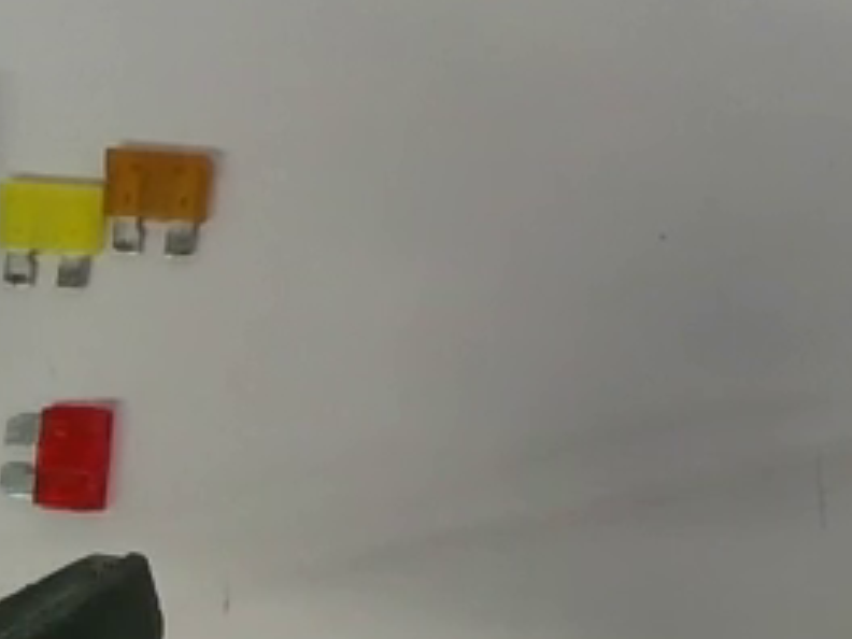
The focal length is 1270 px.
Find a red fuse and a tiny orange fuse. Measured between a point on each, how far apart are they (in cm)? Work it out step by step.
Red fuse: at (66, 437), depth ≈ 22.5 cm
Tiny orange fuse: at (159, 185), depth ≈ 23.0 cm
Offset across the image ≈ 4.8 cm
Depth offset = 23.0 − 22.5 = 0.5 cm
Distance = √(offset across the image² + depth offset²) = √(4.8² + 0.5²) = 4.8 cm
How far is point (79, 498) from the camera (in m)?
0.224
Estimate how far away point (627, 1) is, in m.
0.240
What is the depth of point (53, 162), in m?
0.233
